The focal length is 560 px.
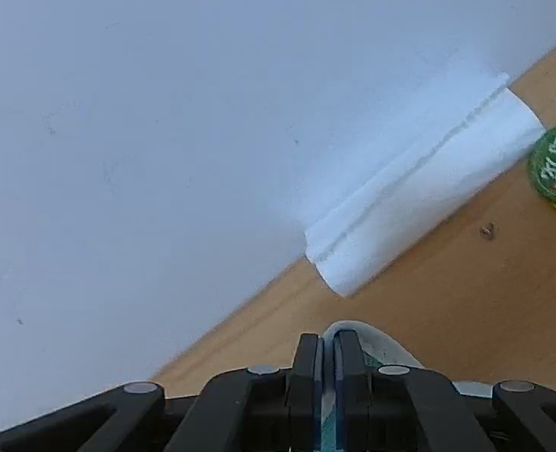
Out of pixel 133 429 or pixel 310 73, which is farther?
pixel 310 73

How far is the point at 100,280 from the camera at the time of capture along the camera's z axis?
10.98 inches

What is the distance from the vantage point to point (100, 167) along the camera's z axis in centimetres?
23.6

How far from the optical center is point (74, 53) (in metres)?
0.199

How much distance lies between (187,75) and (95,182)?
0.065 m

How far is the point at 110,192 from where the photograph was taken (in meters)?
0.246

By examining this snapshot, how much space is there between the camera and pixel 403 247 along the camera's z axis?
25.3 centimetres

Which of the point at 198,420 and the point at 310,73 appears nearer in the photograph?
the point at 198,420

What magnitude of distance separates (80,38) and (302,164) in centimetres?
11.5

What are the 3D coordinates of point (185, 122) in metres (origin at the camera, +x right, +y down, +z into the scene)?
(-0.039, -0.043, 0.232)

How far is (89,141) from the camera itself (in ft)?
0.743

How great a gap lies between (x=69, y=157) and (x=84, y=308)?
0.315 feet

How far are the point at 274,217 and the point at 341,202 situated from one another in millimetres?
33

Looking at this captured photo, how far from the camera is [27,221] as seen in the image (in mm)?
245

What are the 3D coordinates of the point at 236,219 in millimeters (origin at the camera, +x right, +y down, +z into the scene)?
(-20, -3, 272)

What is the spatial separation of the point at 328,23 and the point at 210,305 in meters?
0.162

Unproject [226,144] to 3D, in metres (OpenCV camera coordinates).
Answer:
(-0.023, -0.035, 0.244)

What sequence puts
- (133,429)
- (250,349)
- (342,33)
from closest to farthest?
(133,429), (342,33), (250,349)

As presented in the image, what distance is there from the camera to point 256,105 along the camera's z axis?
0.772 ft

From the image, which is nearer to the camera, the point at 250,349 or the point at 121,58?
the point at 121,58

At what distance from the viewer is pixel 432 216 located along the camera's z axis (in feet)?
0.806

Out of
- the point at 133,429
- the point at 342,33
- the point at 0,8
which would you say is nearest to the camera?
the point at 133,429

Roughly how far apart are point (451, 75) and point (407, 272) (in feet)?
0.303
